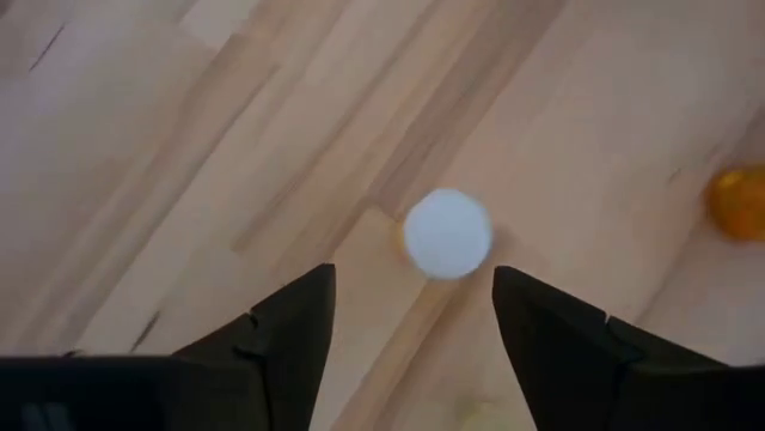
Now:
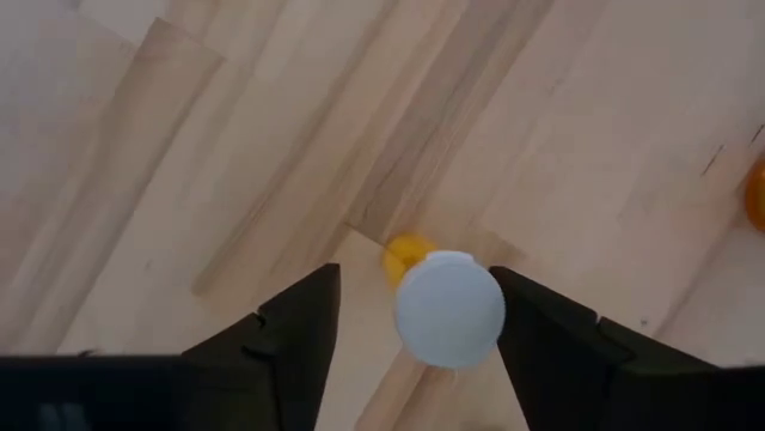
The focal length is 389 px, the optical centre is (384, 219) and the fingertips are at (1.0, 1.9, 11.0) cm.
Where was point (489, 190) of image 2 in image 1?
[487, 181]
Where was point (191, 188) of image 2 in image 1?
[240, 165]
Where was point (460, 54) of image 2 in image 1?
[468, 69]
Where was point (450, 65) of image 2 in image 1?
[459, 77]
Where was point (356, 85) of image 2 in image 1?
[382, 90]
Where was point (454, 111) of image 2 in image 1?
[460, 115]
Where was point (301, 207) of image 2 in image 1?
[329, 185]
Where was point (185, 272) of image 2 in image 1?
[227, 232]
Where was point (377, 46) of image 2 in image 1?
[402, 60]
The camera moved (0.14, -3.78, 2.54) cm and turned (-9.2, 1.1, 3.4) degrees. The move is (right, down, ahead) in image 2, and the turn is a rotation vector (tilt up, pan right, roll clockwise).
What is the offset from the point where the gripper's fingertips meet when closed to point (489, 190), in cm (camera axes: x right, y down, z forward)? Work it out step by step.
In image 1: (487, 181)
Lens distortion: small
Without the rotation = (487, 181) rotated by (9.2, -1.1, -3.4) degrees = (478, 111)
Parallax in y = 111 − 190 = -79 px
Pixels from centre = 111 − 219 = -108 px
Depth = (focal length × move down − pixels from centre × move ahead) / parallax = (389 × (-3.78) − (-108) × 2.54) / (-79) = (-1470.42 − (-274.32)) / (-79) = -1196.1 / (-79) = 15.1 cm
Right of the camera = (x − centre x) × depth / focal length = (489 − 384) × 15.1 / 389 = 4.1 cm
Down from the camera = (y − centre y) × depth / focal length = (190 − 219) × 15.1 / 389 = -1.1 cm
Offset = (right, down, depth) − fingertips = (4.1, -1.1, 15.1) − (1.0, 1.9, 11.0) = (3.1, -3.0, 4.1) cm
Is that point where the fingertips would close? no
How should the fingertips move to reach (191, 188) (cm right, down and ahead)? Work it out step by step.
In image 1: (240, 165)
Lens distortion: small
Without the rotation = (240, 165) rotated by (9.2, -1.1, -3.4) degrees = (221, 108)
Parallax in y = 108 − 188 = -80 px
Pixels from centre = 108 − 219 = -111 px
Depth = (focal length × move down − pixels from centre × move ahead) / parallax = (389 × (-3.78) − (-111) × 2.54) / (-80) = (-1470.42 − (-281.94)) / (-80) = -1188.48 / (-80) = 14.9 cm
Right of the camera = (x − centre x) × depth / focal length = (191 − 384) × 14.9 / 389 = -7.4 cm
Down from the camera = (y − centre y) × depth / focal length = (188 − 219) × 14.9 / 389 = -1.2 cm
Offset = (right, down, depth) − fingertips = (-7.4, -1.2, 14.9) − (1.0, 1.9, 11.0) = (-8.4, -3.1, 3.9) cm
Is that point where the fingertips would close? no
